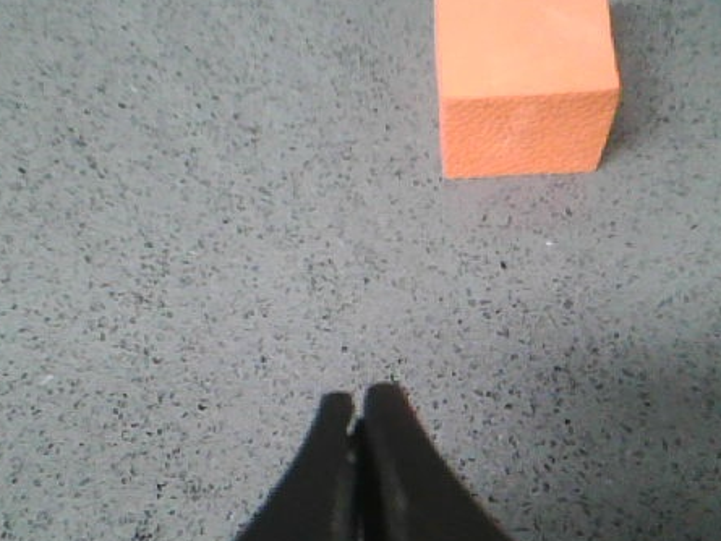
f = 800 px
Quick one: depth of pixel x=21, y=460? It's about 0.294 m away.
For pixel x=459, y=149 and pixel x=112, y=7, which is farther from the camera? Pixel x=112, y=7, it's more distant.
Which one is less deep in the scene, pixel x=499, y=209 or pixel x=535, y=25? Pixel x=535, y=25 is closest.
